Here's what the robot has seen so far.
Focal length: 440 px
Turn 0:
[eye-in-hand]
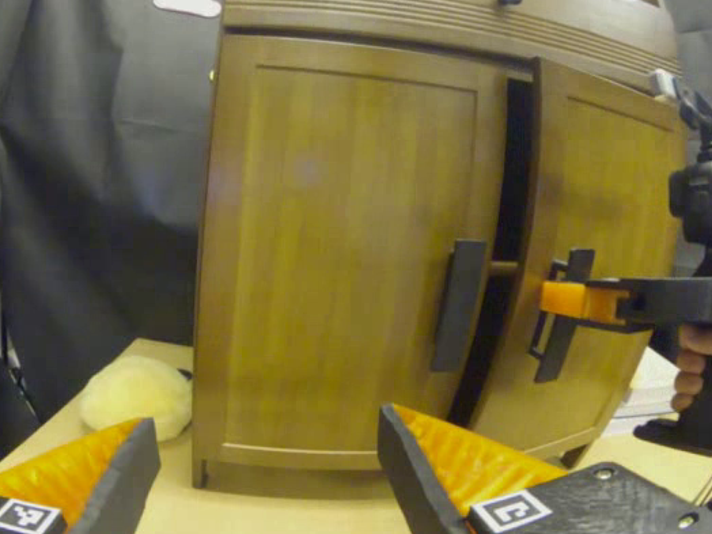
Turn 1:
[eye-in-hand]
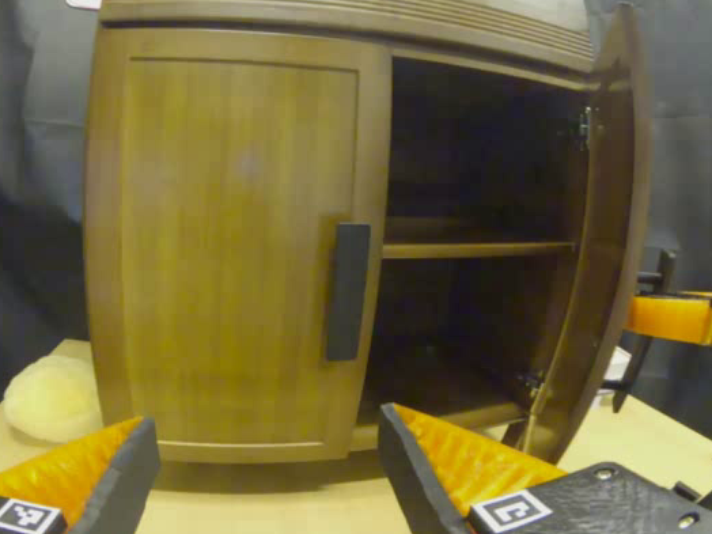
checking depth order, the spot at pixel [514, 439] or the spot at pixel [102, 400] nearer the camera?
the spot at pixel [102, 400]
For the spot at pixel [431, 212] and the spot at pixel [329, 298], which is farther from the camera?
the spot at pixel [431, 212]
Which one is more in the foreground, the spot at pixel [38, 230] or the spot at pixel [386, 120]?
the spot at pixel [386, 120]
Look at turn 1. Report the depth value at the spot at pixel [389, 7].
around 37.3 cm
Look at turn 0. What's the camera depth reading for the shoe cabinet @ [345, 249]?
around 42.3 cm
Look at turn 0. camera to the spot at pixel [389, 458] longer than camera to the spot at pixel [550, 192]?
no
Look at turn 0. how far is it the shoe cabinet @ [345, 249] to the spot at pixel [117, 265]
around 72.9 cm
